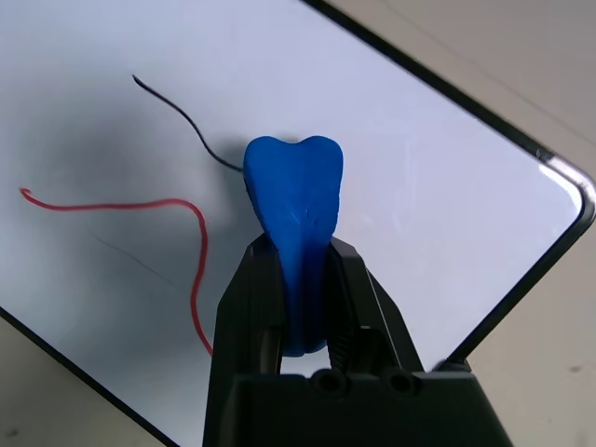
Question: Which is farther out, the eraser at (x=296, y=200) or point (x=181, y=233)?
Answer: point (x=181, y=233)

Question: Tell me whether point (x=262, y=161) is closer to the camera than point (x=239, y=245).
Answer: yes

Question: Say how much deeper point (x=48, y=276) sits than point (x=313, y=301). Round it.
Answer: 7 centimeters

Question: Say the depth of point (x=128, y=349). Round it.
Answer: 18 centimeters

